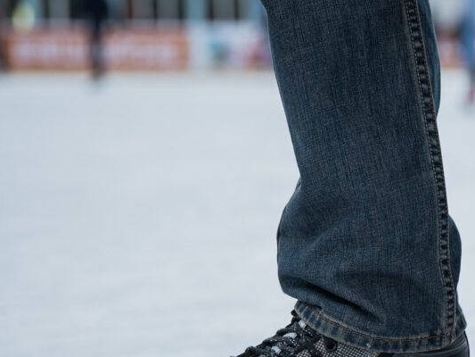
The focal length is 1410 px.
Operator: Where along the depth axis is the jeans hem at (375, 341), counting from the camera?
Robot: Approximately 1.38 m.
